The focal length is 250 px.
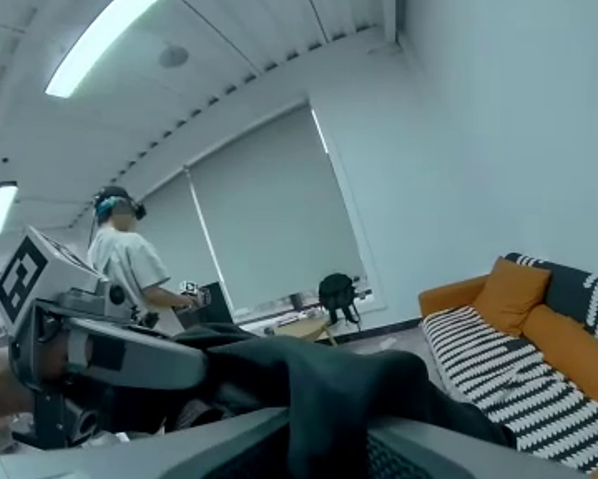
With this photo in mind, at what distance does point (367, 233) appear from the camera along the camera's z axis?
7.555 ft

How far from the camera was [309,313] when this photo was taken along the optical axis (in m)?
2.165

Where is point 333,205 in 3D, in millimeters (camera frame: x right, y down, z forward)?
(339, -350, 2564)

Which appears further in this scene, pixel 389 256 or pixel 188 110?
pixel 188 110

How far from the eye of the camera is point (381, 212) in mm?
2240

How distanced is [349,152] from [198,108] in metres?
1.758

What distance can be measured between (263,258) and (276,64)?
81.29 inches

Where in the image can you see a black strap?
(323,418)

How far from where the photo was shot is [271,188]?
9.228ft

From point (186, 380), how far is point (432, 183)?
2350 millimetres

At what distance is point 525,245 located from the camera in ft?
3.626

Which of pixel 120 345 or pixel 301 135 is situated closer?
pixel 120 345

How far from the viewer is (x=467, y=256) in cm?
195.9

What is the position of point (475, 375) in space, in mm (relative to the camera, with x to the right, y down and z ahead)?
(692, 506, 746)

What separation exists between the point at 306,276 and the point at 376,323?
0.909 m

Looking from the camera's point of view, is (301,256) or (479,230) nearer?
(479,230)

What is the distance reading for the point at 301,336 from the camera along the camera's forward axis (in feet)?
5.874

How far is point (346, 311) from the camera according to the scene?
7.949 feet
